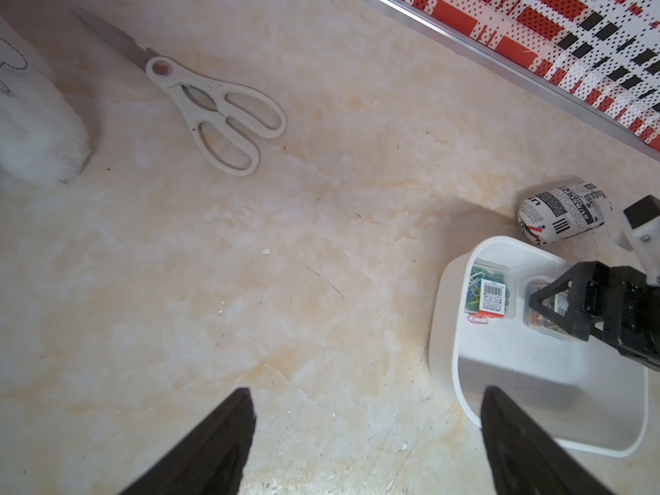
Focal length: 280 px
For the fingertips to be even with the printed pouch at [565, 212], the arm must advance 263 millimetres.
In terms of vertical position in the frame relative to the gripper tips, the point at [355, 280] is further up.
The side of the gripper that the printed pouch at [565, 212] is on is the right.
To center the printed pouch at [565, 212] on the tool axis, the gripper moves 248 millimetres to the right and 35 millimetres down.
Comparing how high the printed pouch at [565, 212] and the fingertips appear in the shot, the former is higher.
